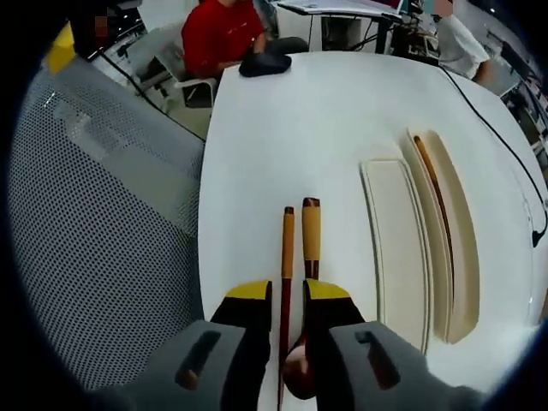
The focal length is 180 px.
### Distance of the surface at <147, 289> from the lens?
5 in.

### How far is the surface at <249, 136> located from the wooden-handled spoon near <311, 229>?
5 in.

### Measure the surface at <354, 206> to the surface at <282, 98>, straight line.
7 in.

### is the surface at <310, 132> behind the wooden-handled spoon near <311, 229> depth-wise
Yep.

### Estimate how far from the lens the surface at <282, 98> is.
9 in.

